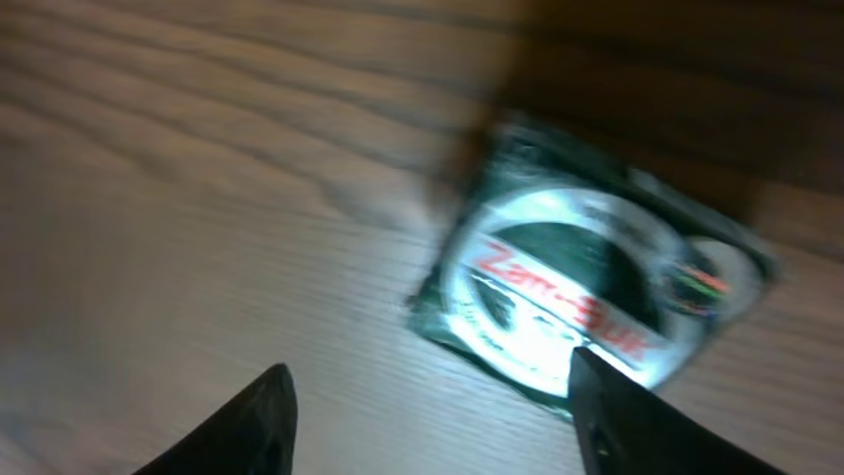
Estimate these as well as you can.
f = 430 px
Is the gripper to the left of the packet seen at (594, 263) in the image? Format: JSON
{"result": true}
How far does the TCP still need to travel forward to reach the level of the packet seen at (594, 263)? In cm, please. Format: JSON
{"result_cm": 0.9}
